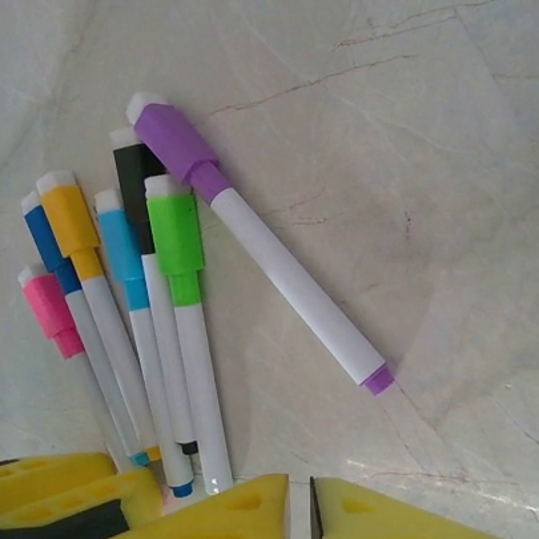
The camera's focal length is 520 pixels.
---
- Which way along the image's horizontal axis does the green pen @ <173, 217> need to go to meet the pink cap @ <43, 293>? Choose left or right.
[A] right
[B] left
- B
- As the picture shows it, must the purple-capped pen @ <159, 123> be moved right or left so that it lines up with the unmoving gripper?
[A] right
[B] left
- A
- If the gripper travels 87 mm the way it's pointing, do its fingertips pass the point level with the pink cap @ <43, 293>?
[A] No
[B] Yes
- A
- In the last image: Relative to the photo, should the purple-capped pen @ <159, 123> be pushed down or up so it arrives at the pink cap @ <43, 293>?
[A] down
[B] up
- A
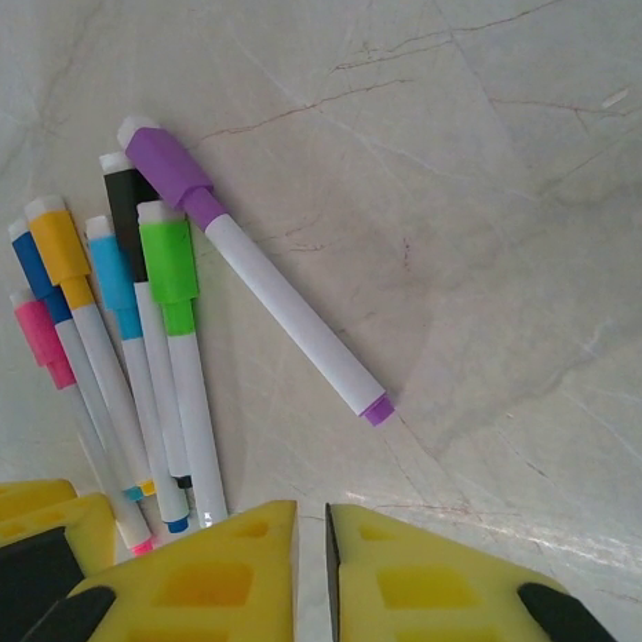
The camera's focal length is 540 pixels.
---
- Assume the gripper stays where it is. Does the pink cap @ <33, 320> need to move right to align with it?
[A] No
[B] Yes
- B
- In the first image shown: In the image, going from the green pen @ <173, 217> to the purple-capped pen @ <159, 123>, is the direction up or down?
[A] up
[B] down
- A
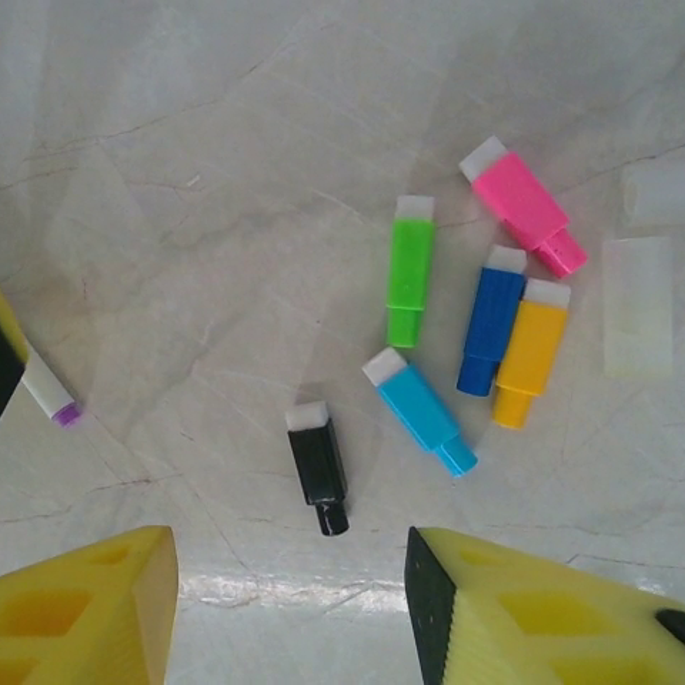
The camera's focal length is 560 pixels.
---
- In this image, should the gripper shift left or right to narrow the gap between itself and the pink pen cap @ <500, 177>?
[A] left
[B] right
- B
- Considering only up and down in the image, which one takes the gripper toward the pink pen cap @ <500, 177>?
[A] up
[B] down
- A
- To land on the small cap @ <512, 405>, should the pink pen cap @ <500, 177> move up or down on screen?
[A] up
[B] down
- B
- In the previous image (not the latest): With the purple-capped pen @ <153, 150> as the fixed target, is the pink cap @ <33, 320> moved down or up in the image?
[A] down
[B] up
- B
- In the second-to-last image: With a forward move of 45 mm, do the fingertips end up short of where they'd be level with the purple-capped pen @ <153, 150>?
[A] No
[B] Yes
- B
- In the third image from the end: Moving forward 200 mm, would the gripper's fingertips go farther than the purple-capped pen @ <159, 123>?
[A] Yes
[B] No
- A
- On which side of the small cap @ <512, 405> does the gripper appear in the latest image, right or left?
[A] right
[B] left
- B
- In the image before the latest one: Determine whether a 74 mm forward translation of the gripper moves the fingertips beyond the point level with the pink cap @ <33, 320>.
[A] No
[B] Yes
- A
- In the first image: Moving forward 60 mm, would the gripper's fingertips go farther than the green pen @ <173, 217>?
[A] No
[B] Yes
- A
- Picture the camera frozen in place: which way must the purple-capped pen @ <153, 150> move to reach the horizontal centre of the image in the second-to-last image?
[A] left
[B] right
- B
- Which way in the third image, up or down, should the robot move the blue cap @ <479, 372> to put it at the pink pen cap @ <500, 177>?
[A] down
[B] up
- B
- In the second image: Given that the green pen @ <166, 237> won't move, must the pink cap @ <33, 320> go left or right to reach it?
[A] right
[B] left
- A
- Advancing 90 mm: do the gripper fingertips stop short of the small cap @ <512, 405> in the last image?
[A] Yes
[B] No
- B
